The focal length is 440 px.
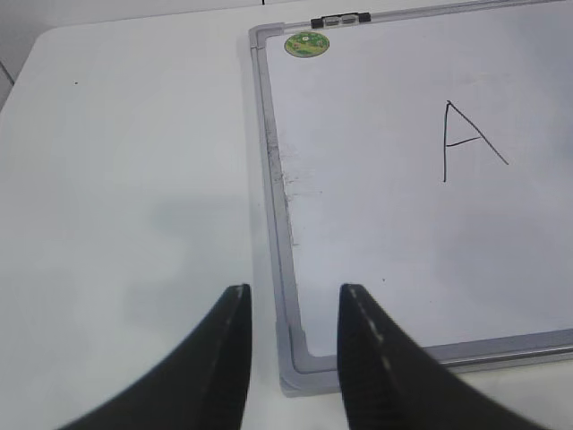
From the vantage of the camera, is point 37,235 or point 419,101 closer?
point 37,235

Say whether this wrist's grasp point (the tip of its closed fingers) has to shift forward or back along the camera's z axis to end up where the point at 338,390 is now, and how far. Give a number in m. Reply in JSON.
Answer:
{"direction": "forward", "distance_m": 0.177}

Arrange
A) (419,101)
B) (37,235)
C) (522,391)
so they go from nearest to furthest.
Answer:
(522,391), (37,235), (419,101)

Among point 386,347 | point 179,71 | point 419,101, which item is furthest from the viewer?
point 179,71

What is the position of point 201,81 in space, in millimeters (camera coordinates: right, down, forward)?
(-103, -145, 538)

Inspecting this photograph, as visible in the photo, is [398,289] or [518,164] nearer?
[398,289]

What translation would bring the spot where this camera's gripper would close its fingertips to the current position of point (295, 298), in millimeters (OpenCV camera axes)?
(4, 40, 218)

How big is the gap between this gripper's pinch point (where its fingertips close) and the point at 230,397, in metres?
0.04

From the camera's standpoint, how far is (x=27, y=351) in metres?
0.33

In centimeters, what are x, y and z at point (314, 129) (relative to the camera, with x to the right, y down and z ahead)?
(2.9, -7.4, 45.9)

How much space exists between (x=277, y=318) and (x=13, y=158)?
34.6 cm

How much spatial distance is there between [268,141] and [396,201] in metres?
0.14

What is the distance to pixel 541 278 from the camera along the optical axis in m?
0.34

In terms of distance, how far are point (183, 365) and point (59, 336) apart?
1.026 feet

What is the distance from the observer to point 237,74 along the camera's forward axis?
540mm

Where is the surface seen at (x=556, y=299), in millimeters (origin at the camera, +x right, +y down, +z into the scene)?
(196, 72, 324)

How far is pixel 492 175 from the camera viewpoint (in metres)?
0.40

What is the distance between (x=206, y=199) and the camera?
41.7 cm

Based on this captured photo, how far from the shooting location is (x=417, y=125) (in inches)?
17.72

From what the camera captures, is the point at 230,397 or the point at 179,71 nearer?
the point at 230,397

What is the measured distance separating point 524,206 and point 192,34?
0.46m

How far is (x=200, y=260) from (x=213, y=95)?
226 mm

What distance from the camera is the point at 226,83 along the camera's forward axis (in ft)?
1.74

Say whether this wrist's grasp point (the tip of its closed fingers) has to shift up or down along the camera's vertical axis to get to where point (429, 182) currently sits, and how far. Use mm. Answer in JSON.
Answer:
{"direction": "up", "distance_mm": 52}

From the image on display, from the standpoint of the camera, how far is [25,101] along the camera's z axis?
1.763ft

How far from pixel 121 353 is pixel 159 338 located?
0.03 metres

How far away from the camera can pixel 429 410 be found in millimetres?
65
